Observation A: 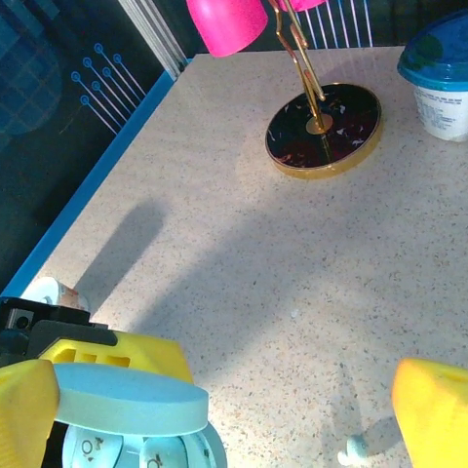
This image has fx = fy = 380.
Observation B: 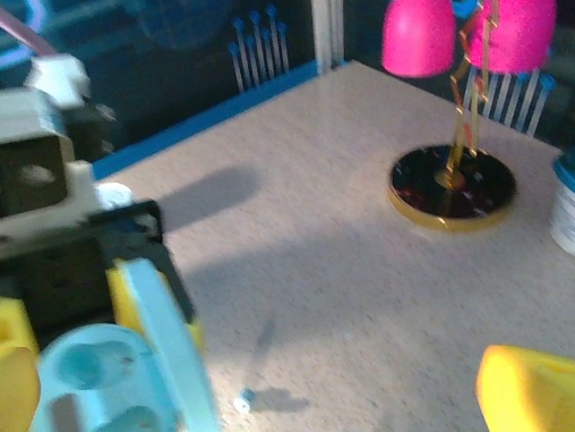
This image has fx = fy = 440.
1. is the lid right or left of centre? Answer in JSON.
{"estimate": "left"}
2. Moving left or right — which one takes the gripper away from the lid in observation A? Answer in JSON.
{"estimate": "right"}
